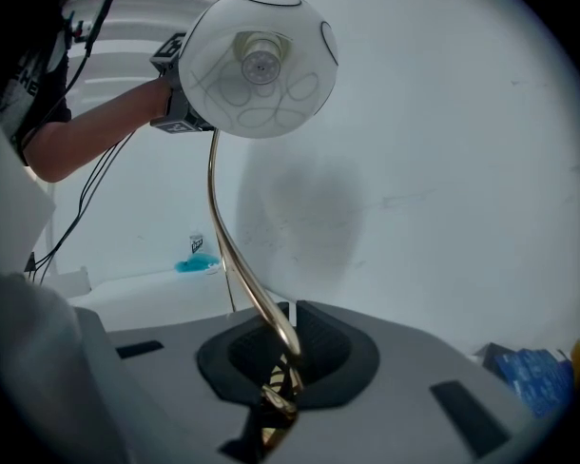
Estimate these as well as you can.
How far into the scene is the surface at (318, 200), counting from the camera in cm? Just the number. 24.3
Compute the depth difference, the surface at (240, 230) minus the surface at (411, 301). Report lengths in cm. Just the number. 31.4
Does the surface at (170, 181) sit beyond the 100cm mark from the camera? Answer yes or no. no
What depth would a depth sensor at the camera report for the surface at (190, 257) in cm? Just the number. 56.5
